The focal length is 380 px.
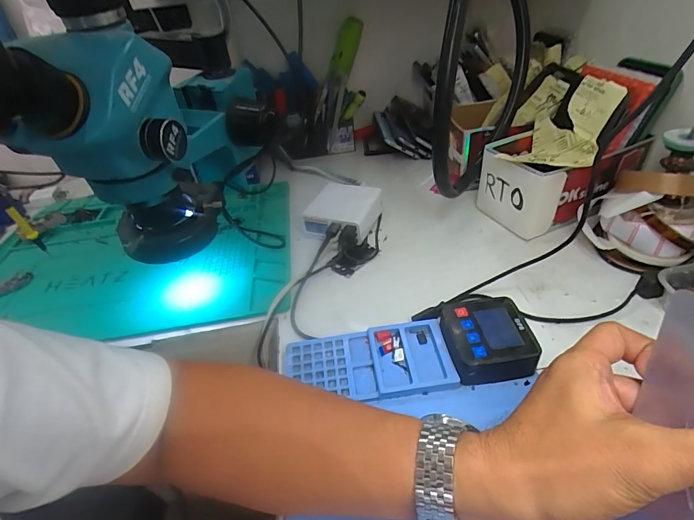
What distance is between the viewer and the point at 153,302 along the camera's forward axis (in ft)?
1.536

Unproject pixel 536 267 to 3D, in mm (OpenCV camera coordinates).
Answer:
(217, 8, 437)

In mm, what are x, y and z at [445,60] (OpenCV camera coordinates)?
(96, -194, 370)

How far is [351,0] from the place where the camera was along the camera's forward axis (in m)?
0.586

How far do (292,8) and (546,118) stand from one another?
0.410 metres

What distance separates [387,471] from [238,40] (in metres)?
0.834

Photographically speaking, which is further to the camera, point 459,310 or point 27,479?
point 459,310

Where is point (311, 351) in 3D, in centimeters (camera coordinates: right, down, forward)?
(-3.4, 8.9, 36.9)

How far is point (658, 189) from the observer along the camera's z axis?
397mm

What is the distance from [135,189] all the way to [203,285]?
0.538 ft

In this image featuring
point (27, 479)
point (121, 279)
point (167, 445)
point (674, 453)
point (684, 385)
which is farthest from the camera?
point (121, 279)

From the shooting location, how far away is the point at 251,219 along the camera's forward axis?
59.7 cm

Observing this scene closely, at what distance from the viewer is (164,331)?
16.81 inches

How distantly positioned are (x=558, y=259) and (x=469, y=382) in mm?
225

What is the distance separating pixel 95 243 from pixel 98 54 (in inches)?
14.85

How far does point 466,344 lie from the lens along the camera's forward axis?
12.83 inches

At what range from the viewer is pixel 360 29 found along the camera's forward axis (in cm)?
65.5

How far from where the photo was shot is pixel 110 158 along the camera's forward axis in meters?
0.303

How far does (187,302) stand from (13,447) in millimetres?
278

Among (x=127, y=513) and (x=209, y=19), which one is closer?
(x=127, y=513)

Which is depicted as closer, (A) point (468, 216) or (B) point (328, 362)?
(B) point (328, 362)

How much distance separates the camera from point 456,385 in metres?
0.328

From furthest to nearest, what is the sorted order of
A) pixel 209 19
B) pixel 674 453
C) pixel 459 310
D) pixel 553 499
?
pixel 209 19
pixel 459 310
pixel 553 499
pixel 674 453
